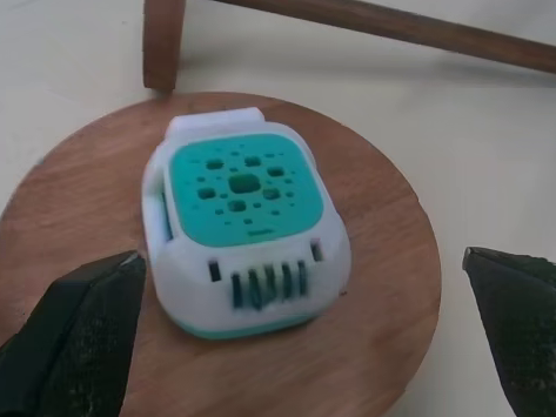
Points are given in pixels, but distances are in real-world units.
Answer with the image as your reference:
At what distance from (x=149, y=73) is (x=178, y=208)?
8.1cm

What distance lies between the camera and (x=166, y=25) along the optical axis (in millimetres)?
159

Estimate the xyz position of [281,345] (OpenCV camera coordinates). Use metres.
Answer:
(0.001, 0.038, 0.128)

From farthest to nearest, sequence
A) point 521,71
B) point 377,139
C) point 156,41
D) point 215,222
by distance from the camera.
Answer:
point 521,71
point 377,139
point 156,41
point 215,222

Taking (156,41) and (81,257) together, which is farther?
(156,41)

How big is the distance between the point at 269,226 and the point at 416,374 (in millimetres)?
64

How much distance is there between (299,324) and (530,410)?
0.066 m

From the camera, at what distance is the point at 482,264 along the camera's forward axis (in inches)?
3.78

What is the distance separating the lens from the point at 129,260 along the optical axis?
0.096 m

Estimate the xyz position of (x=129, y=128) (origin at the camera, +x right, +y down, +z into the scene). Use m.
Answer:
(-0.054, -0.029, 0.171)

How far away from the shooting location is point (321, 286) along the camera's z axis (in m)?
0.116

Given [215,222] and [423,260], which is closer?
[215,222]

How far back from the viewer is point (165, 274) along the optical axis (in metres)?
0.114

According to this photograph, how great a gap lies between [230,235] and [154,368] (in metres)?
0.042

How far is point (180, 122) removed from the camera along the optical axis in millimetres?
144

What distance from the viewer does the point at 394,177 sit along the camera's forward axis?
17.0 centimetres

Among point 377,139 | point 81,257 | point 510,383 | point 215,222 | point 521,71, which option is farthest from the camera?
point 521,71

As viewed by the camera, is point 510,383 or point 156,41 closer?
point 510,383

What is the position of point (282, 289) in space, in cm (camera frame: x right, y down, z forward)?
(0.1, 2.0, 11.2)

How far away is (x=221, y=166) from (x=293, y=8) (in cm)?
9.2

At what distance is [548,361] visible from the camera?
0.239ft

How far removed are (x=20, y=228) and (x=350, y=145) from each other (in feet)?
0.383

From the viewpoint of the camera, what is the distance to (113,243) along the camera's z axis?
142 millimetres
